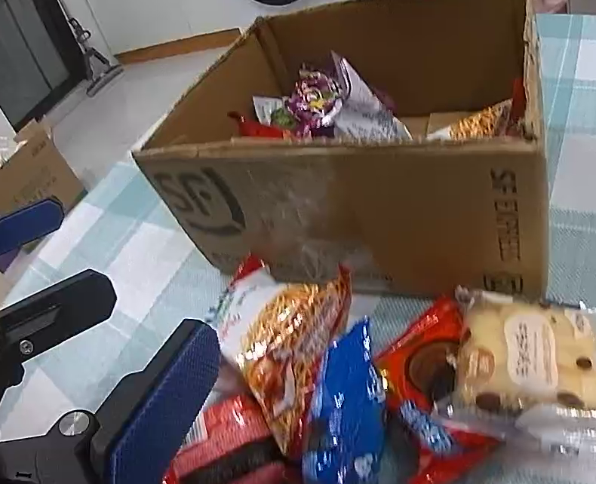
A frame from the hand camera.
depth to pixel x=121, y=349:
0.316 m
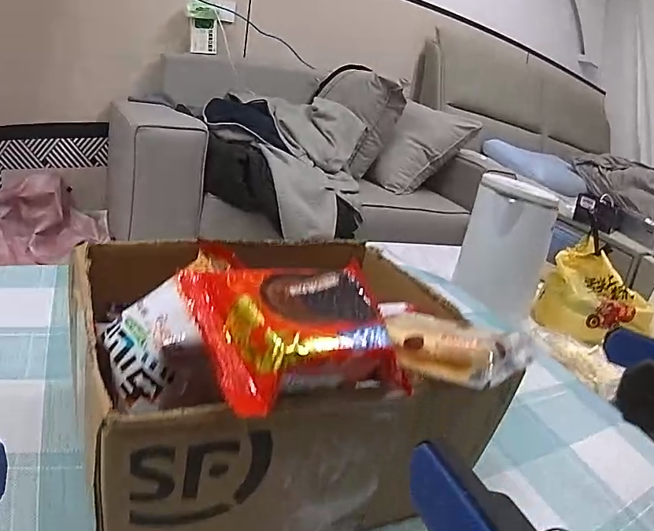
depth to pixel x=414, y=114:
2.134 m
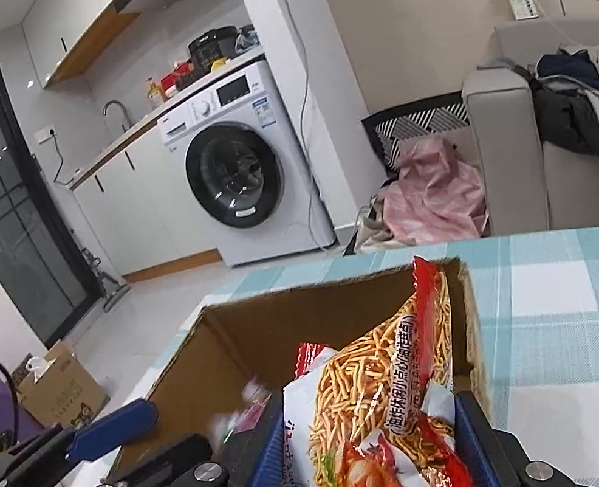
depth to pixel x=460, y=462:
0.075 m
